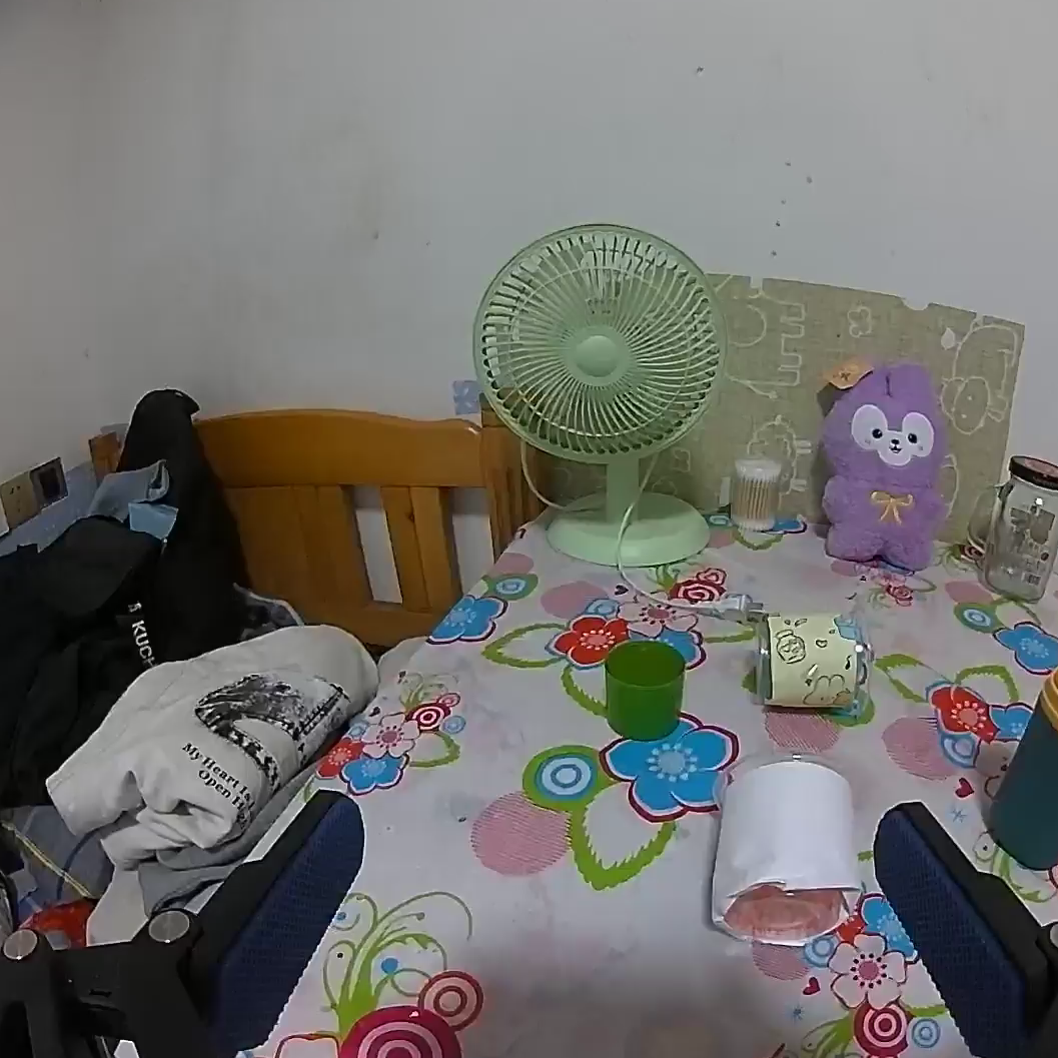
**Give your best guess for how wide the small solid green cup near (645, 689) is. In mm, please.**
Roughly 49 mm.

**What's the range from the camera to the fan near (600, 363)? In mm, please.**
It's 470 mm away.

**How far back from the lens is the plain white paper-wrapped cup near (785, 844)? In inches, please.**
The plain white paper-wrapped cup near (785, 844) sits about 9.8 in away.

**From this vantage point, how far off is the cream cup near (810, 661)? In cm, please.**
Around 38.3 cm.

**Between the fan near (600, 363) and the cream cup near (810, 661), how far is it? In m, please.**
Around 0.286 m.

